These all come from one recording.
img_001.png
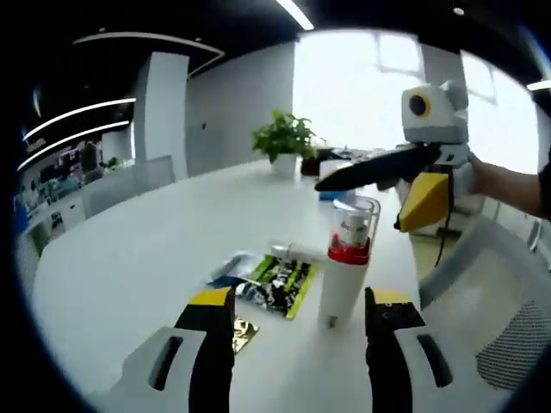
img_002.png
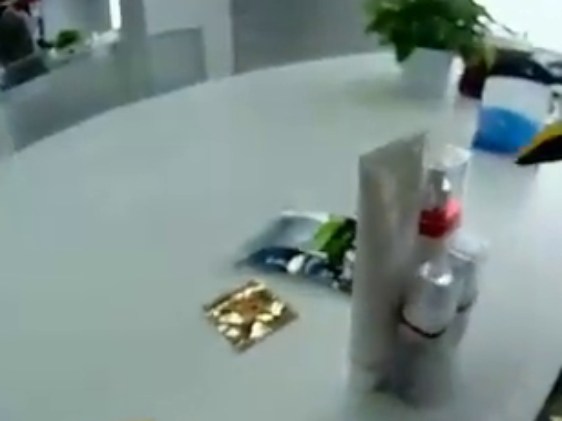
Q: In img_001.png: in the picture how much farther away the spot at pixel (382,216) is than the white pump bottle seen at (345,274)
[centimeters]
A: Measured from the camera, the spot at pixel (382,216) sits behind the white pump bottle seen at (345,274) by 37.2 centimeters.
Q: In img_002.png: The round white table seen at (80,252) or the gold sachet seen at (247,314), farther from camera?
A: As for the round white table seen at (80,252) and the gold sachet seen at (247,314), the farther away is the round white table.
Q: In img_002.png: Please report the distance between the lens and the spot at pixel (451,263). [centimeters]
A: Seen from the camera, the spot at pixel (451,263) lies at a depth of 20.2 centimeters.
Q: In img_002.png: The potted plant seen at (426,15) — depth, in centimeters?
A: Looking through the camera, the potted plant seen at (426,15) is about 86.3 centimeters away.
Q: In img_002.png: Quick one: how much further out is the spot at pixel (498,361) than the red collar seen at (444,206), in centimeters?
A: The offset in depth of the spot at pixel (498,361) relative to the red collar seen at (444,206) is 4.1 centimeters.
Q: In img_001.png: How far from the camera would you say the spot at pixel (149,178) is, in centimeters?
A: The spot at pixel (149,178) is at a depth of 132.1 centimeters.
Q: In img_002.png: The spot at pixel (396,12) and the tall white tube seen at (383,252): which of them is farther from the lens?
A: Comparing the spot at pixel (396,12) with the tall white tube seen at (383,252), the object at greater depth is the spot at pixel (396,12).
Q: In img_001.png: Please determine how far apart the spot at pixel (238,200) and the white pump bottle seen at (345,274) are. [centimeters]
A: In the real scene, the spot at pixel (238,200) and the white pump bottle seen at (345,274) are separated by 54.5 centimeters, point to point.
